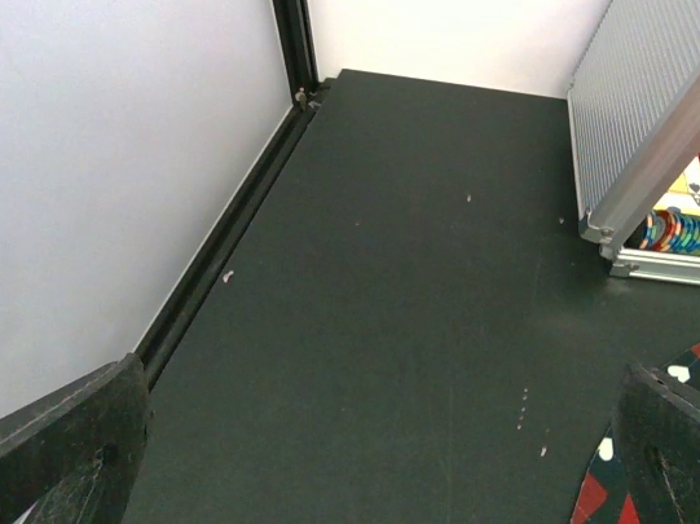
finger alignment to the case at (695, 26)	179 millimetres to the right, 45 millimetres up
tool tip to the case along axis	241 millimetres
